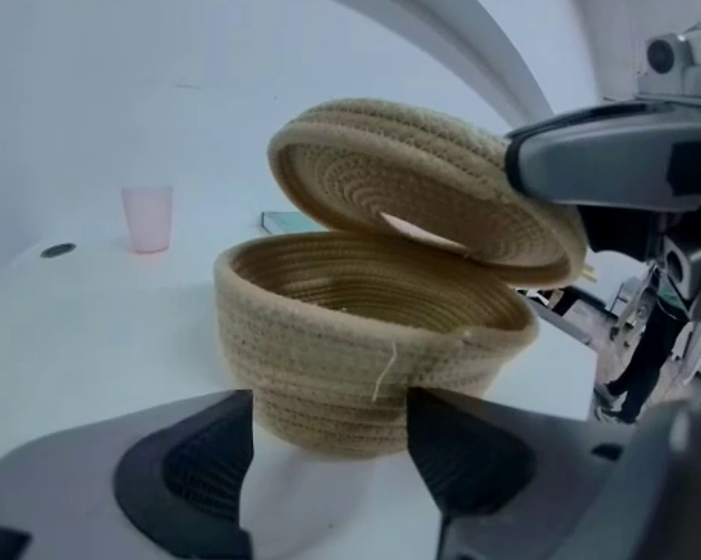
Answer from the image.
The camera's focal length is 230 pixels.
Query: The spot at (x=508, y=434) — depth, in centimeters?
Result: 4.5
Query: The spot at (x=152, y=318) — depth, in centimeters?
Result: 16.8
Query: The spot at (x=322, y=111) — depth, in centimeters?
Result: 9.5
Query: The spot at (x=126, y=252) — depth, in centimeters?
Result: 26.4
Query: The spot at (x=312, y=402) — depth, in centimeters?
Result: 9.7
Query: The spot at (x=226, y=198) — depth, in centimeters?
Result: 42.9
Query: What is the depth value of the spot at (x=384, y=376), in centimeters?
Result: 9.1
